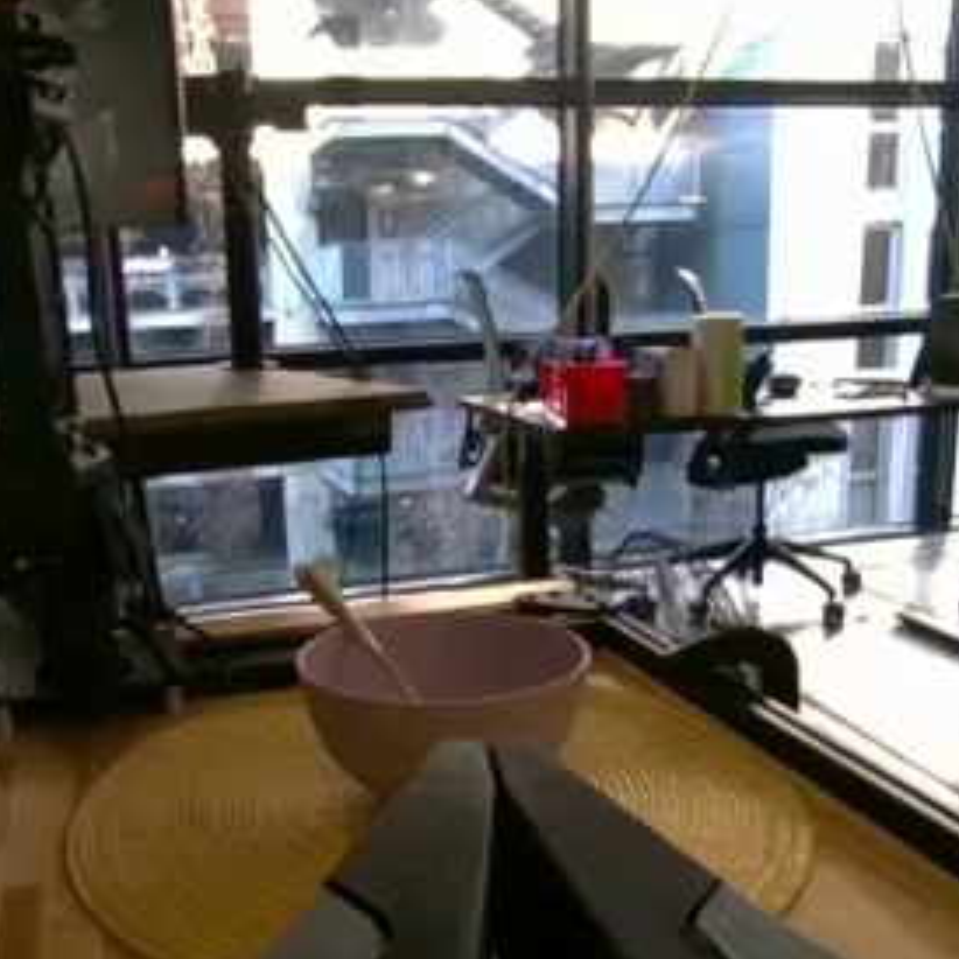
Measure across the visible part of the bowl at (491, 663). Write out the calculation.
Real span ≈ 14.4 cm
Edges: (318, 724), (584, 650)
Span in the image = √((584 - 318)² + (724 - 650)²) = 276 px
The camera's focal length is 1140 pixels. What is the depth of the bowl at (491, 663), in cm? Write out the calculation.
Distance from the camera = focal length · real span / span in the image = 1140 · 14.4 / 276 = 59.5 cm
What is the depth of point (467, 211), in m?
3.458
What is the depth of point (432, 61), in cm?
332.8
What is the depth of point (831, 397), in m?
2.625
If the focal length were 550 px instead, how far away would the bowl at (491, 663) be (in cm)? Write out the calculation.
Distance from the camera = focal length · real span / span in the image = 550 · 14.4 / 276 = 28.7 cm
